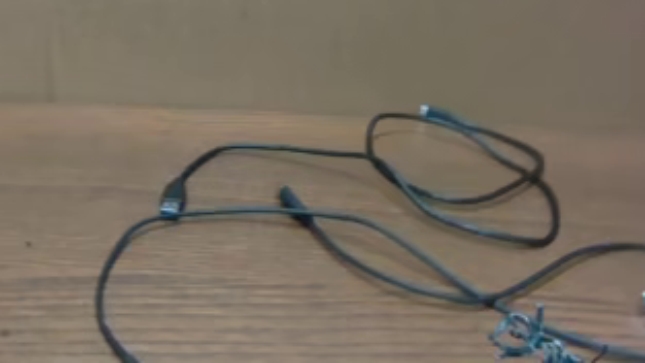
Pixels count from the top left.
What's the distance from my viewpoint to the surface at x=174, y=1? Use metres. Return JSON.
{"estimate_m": 0.577}
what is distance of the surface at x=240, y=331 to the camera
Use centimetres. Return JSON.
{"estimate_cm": 36.7}
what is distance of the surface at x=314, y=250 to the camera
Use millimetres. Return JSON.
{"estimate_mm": 444}
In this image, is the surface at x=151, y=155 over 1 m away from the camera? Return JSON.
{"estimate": false}
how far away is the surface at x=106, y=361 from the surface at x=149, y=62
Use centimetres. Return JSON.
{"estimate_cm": 34.0}
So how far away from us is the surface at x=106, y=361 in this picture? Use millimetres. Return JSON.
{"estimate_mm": 333}
